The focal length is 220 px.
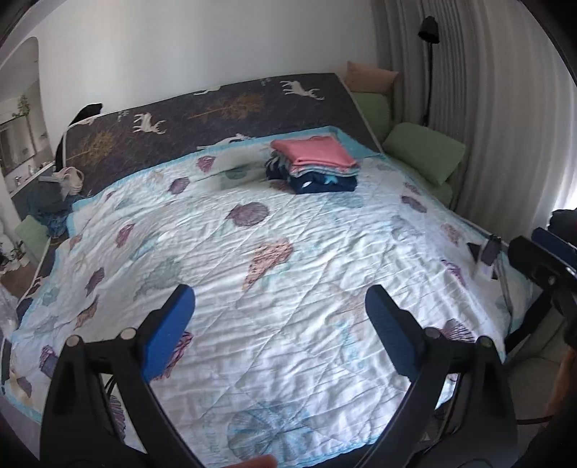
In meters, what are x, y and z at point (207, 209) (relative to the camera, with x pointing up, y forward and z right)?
(0.048, 0.536, -0.183)

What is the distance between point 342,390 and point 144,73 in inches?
60.79

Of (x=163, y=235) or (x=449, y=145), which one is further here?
(x=449, y=145)

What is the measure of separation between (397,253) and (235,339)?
335 mm

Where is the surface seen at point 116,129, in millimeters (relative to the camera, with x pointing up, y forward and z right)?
(555, 901, -915)

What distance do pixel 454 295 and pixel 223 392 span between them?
40.5 cm

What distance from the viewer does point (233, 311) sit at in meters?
0.304

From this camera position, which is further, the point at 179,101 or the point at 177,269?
the point at 179,101

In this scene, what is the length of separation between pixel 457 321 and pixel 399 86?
142.0cm

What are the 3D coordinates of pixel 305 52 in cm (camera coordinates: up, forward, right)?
(108.5, 103.7, 15.7)

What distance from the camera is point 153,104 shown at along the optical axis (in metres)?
0.974

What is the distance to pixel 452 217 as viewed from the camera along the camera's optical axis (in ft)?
1.845

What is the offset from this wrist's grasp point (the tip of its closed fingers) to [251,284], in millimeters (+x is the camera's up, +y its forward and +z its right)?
(-54, 214, -46)

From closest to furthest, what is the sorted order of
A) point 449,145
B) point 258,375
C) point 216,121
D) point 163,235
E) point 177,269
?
point 258,375 < point 177,269 < point 163,235 < point 449,145 < point 216,121

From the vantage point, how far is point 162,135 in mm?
953

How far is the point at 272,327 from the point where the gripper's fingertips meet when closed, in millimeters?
191

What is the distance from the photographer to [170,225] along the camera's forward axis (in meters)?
0.495

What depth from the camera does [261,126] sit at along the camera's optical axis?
3.294 ft

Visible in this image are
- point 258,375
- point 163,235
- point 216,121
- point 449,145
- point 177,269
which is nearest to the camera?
point 258,375

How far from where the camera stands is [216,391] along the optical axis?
218 mm

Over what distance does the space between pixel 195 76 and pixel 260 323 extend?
1.309 m

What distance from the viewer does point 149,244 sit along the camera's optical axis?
0.446m

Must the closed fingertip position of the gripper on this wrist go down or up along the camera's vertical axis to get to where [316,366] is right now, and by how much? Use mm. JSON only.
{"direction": "down", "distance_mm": 142}

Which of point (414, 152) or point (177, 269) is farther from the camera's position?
point (414, 152)

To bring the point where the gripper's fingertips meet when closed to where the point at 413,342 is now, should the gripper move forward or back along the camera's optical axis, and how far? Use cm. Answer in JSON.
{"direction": "back", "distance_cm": 6.8}

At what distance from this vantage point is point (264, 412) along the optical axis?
201mm

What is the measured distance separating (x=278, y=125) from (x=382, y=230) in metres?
0.791
